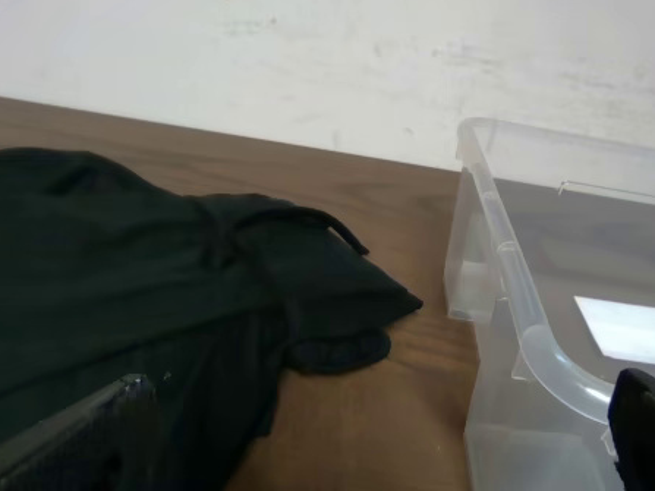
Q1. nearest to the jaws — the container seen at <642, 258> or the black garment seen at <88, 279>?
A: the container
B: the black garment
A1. B

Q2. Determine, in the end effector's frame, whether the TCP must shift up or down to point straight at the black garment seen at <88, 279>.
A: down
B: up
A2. A

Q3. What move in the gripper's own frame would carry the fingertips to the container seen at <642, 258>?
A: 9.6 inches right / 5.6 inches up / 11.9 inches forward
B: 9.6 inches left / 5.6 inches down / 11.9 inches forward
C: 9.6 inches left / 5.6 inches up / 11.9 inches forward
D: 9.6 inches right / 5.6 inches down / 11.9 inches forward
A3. D

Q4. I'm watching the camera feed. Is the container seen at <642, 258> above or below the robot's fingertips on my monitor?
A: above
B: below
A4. A

